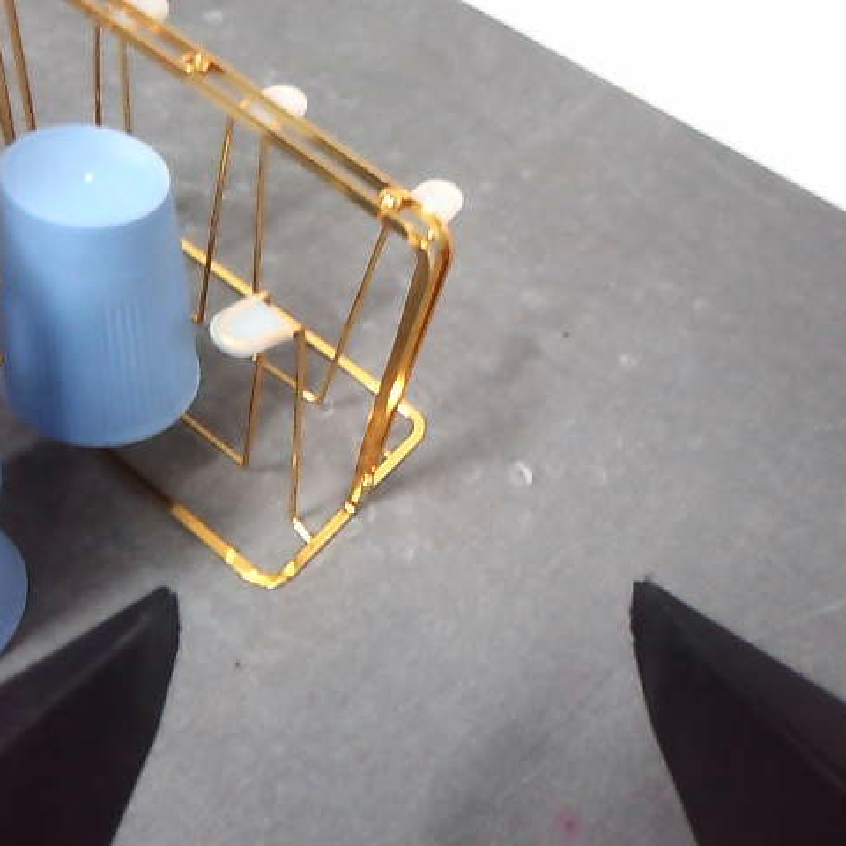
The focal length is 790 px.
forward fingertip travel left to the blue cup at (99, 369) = 0.19 m
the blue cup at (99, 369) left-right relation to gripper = left
